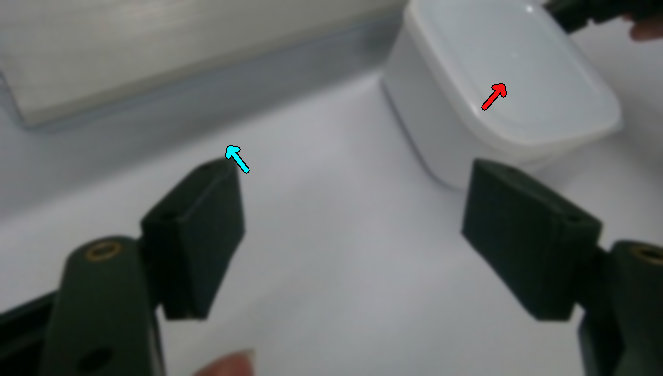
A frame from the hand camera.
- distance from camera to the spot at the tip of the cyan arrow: 202 millimeters.
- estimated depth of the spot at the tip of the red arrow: 188 millimeters.
